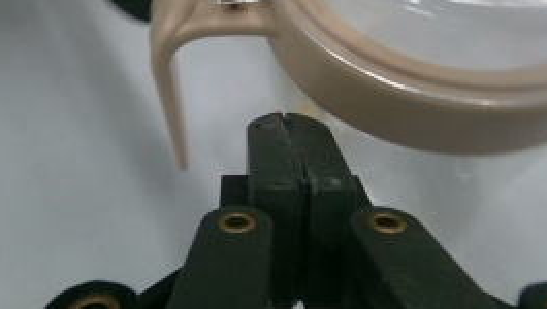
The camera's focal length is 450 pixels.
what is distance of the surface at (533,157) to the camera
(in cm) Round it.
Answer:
Close to 17 cm.
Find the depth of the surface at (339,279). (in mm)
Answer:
About 79 mm from the camera.
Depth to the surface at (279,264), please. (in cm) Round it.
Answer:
Looks like 8 cm.
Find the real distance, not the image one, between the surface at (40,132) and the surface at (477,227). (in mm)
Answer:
175 mm or so.
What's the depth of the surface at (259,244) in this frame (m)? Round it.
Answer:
Close to 0.07 m.
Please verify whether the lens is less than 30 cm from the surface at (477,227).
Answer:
Yes.
